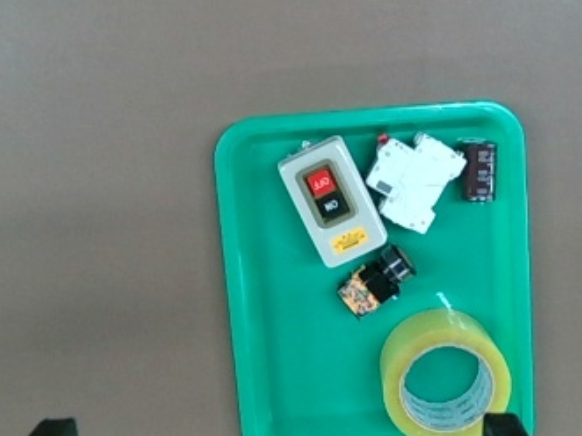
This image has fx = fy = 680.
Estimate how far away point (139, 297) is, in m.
0.622
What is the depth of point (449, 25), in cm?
58.9
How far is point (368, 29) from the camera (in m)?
0.589
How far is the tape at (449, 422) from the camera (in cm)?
59.4
